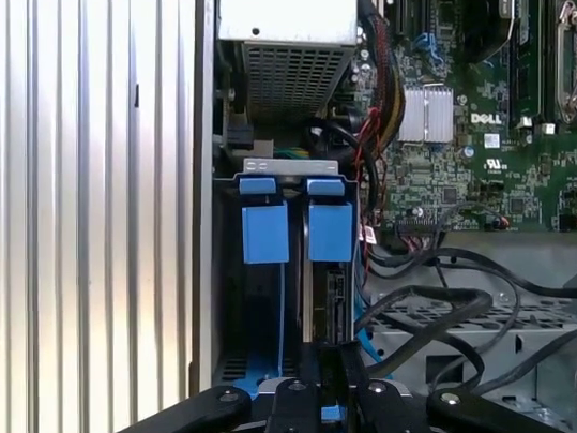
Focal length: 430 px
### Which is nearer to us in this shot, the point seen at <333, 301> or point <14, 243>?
The point seen at <333, 301>

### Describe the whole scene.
An open computer case holds a green circuit board at the upper right, a metal box with a perforated side at the top, and a dark bay with two blue tabs in the middle. Black cables run across the lower right, and a ridged, shiny metallic surface fills the left side. Black gripper parts come in from the bottom edge.

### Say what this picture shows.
It shows the inside of an open computer case seen from above, with a gripper reaching in from the bottom edge.

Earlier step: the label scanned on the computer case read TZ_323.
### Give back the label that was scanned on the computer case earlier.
TZ_323

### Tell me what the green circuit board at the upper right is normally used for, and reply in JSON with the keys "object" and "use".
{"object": "green circuit board", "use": "connecting a computer's electronic components so they can work together"}

